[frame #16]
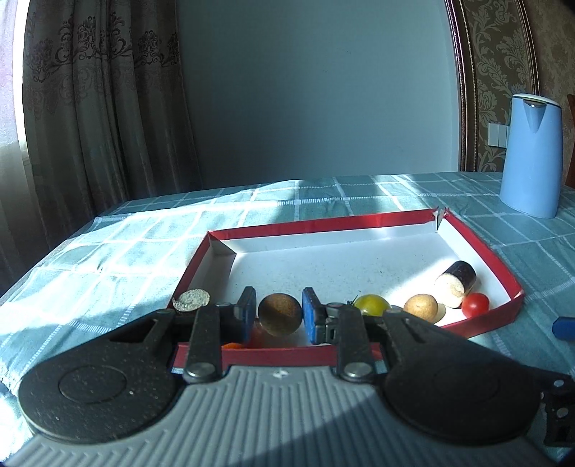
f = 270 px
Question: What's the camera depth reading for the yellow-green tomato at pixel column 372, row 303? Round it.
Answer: about 0.19 m

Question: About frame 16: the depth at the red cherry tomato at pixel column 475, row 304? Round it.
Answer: about 0.18 m

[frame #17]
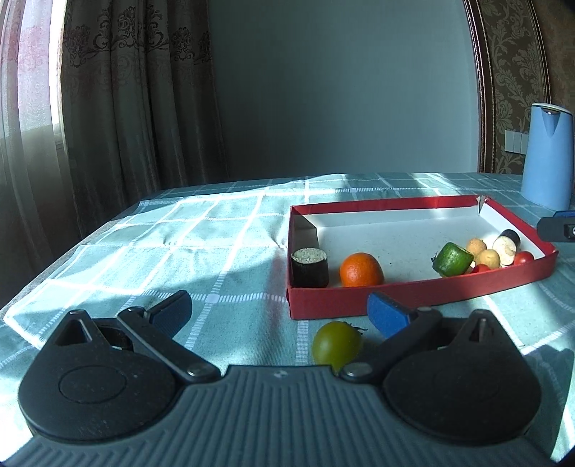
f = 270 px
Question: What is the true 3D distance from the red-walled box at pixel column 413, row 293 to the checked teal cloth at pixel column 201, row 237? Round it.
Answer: about 0.29 m

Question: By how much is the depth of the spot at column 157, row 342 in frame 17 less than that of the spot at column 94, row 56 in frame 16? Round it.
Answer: 0.53 m

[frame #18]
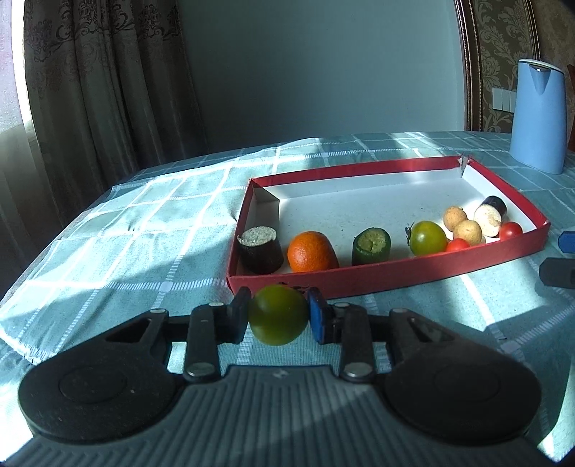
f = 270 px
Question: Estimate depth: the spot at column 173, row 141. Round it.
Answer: about 1.12 m

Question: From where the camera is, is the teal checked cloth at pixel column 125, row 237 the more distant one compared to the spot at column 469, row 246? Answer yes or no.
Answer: yes

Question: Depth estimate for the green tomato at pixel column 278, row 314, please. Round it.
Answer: about 0.12 m

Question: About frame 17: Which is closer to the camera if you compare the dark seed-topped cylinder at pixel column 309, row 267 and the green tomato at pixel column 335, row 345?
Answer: the green tomato

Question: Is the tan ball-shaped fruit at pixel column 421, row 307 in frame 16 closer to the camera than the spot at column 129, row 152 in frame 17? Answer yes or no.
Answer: yes

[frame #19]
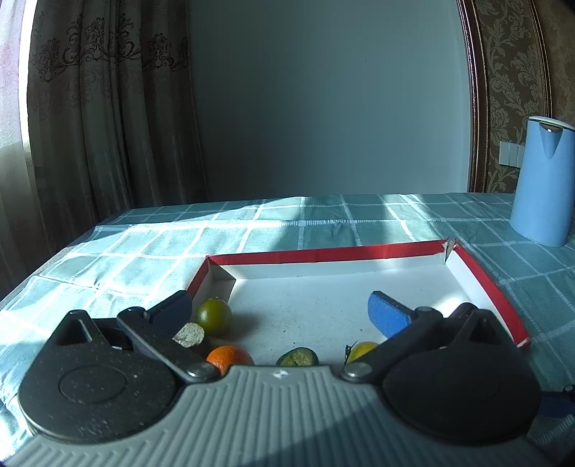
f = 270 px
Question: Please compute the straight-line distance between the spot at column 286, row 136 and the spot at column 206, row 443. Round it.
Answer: about 1.17 m

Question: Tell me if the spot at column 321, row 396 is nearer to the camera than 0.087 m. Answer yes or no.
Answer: yes

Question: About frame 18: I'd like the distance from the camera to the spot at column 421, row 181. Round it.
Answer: about 0.34 m

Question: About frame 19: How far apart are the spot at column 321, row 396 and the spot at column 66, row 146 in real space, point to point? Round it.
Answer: about 0.99 m

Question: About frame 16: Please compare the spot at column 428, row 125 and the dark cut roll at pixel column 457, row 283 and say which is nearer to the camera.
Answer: the dark cut roll at pixel column 457, row 283

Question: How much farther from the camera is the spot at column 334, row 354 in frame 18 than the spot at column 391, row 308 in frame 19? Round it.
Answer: 0.04 m

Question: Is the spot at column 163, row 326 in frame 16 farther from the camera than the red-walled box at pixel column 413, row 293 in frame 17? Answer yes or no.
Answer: no

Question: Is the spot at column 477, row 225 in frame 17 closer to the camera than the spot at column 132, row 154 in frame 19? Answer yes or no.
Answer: yes

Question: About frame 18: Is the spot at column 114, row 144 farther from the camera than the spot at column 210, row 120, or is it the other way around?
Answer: the spot at column 210, row 120

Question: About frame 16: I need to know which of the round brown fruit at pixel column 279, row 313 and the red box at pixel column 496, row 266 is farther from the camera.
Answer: the red box

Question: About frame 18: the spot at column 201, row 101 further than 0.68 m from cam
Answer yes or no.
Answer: yes

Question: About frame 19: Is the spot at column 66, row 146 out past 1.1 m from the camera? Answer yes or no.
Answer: no

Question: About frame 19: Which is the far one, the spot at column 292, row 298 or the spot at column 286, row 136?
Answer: the spot at column 286, row 136

